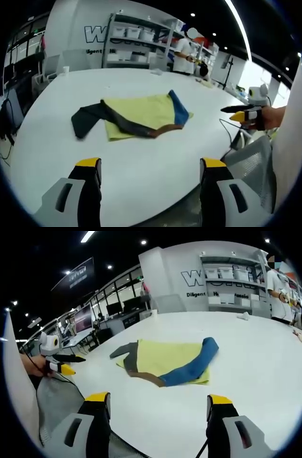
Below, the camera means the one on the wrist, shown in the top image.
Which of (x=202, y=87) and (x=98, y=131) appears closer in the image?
(x=98, y=131)

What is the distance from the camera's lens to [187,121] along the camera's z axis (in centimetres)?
40.8

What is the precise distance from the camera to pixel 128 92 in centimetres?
51.9

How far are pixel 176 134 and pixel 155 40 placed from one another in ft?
10.274

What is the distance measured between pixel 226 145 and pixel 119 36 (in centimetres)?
228.8

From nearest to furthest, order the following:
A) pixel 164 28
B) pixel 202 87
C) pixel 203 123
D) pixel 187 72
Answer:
pixel 203 123
pixel 202 87
pixel 187 72
pixel 164 28

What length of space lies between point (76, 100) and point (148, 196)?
1.457 ft

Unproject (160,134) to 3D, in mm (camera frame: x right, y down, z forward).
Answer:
(30, 64, 313)

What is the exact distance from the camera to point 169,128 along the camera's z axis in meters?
0.339

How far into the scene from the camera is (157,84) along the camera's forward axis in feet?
2.443

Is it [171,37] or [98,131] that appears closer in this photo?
[98,131]

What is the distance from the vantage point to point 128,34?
5.399 ft

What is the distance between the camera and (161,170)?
0.211 meters

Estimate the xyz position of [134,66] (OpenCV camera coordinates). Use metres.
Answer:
(-0.436, -1.246, 2.485)

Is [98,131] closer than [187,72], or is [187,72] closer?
[98,131]

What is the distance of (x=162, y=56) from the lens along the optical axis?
235.6 cm

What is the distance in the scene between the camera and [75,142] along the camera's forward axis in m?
0.209

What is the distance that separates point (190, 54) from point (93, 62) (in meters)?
2.223

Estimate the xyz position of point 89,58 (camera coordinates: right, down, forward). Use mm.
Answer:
(-1531, -1343, 1934)

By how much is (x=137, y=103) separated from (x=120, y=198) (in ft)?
1.172

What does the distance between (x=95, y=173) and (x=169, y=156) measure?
0.209m

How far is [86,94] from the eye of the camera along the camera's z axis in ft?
1.385

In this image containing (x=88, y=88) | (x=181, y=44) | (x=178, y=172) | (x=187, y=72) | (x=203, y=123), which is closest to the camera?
(x=178, y=172)
